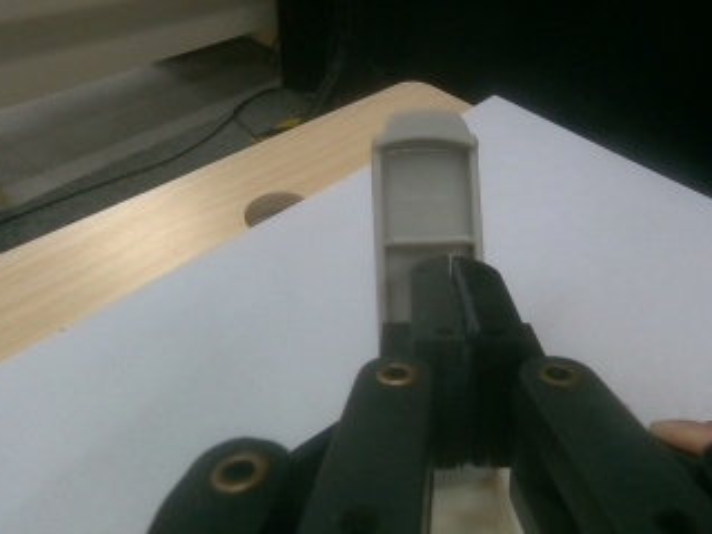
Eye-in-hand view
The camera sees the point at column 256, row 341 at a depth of 266 millimetres.
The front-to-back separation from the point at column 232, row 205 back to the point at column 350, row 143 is 61 millimetres.
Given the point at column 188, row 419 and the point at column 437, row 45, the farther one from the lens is the point at column 437, row 45.
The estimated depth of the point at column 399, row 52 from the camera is 1181 millimetres.
